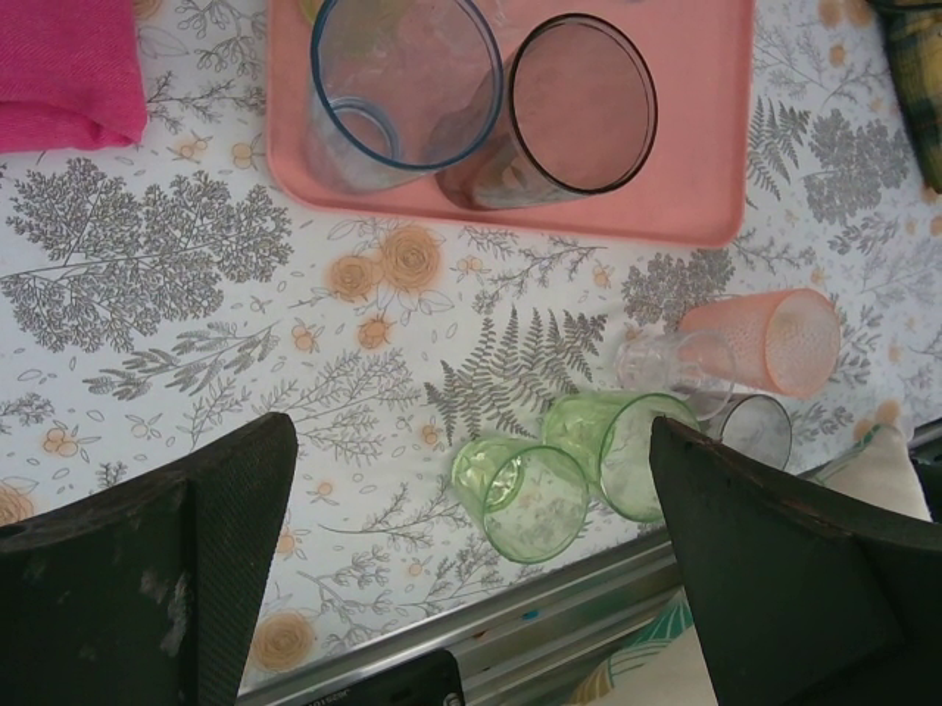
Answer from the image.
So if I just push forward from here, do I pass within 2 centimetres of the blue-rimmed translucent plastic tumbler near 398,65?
No.
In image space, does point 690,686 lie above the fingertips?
No.
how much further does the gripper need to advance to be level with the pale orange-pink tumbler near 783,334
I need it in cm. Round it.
Roughly 18 centimetres ahead of the tips.
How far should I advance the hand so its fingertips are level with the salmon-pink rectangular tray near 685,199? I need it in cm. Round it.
32 centimetres along the approach axis.
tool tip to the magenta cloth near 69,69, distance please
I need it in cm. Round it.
Close to 28 centimetres.
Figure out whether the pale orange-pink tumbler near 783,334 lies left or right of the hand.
Right for the pale orange-pink tumbler near 783,334.
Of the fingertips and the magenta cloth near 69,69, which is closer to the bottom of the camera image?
The fingertips are nearer the bottom of the camera image than the magenta cloth near 69,69.
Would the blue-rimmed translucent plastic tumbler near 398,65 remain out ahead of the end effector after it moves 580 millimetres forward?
No.
